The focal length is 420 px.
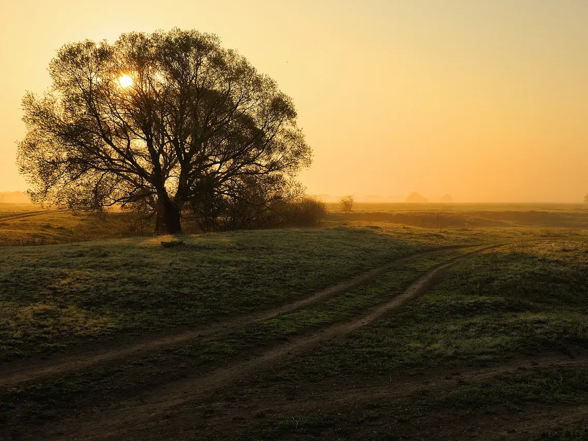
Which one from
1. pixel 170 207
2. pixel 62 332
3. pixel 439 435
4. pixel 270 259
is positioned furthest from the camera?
pixel 170 207

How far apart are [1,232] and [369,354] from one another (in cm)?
4107

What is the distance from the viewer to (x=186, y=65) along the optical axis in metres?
40.3

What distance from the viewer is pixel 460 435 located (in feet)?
31.6

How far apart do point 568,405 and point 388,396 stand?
470 centimetres

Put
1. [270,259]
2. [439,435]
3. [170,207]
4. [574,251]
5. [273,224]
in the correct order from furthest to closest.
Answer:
[273,224]
[170,207]
[574,251]
[270,259]
[439,435]

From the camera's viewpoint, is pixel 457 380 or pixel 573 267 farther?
pixel 573 267

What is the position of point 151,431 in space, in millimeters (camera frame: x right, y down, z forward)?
(-3309, 4900, 9669)

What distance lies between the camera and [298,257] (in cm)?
3145

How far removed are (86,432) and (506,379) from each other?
1176 cm

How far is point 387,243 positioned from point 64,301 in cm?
3069

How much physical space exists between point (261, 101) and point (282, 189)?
9600mm

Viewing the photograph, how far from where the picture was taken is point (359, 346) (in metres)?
15.6

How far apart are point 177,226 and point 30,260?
18710mm

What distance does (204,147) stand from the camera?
1652 inches

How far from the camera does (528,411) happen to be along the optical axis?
10.8 meters

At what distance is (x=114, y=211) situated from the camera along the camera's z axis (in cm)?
5241

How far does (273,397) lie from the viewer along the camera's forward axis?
11.5m

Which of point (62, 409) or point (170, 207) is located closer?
point (62, 409)

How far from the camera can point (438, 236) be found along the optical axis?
171 ft

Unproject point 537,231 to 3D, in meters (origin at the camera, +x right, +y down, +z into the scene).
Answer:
(37.73, 1.73, 64.63)

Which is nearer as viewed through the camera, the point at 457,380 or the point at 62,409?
the point at 62,409

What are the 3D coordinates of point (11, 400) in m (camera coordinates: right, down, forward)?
(-7.41, 4.73, 10.96)
